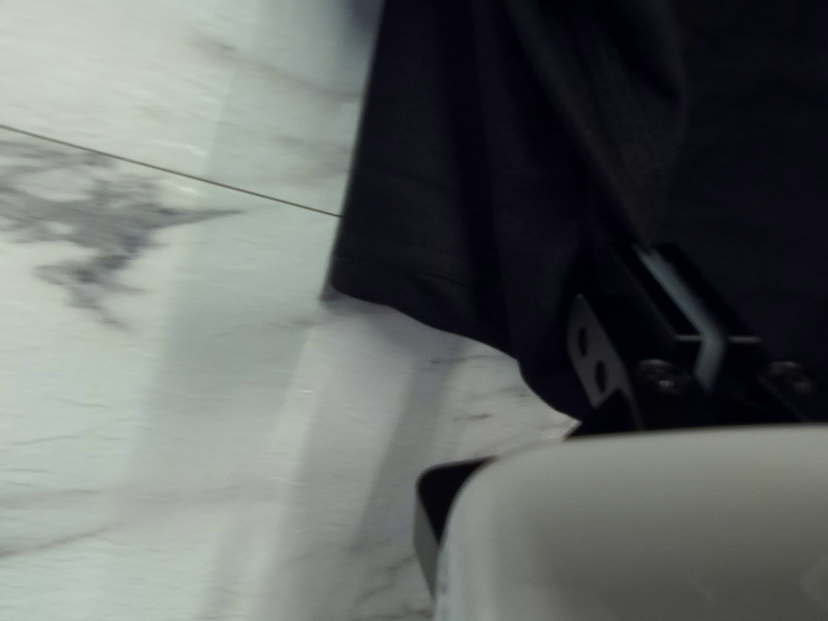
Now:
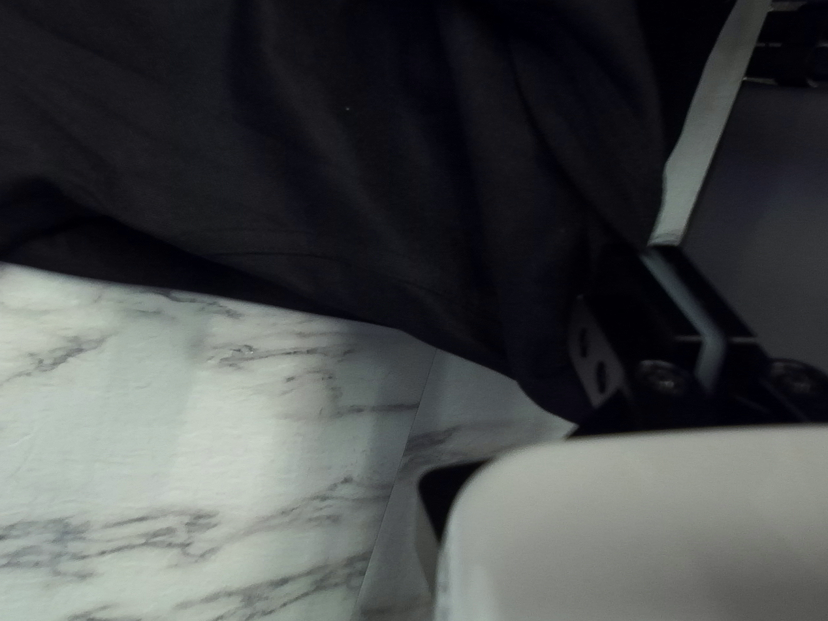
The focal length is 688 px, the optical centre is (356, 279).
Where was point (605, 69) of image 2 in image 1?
moved
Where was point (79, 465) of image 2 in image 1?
hidden
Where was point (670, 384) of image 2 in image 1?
on the gripper
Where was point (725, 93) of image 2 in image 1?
out of view
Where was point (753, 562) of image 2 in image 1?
on the gripper
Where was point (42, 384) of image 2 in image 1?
hidden
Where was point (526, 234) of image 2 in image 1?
moved
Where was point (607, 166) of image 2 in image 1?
moved
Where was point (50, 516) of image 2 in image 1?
hidden
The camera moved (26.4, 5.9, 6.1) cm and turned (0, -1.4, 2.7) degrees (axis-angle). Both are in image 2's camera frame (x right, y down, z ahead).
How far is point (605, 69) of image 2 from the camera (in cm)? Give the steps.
Match in image 1: it moved, so can't triangulate
Estimated depth ≈ 15.3 cm
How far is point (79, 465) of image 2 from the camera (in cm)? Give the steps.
Match in image 1: hidden, so can't triangulate
Estimated depth ≈ 31.2 cm
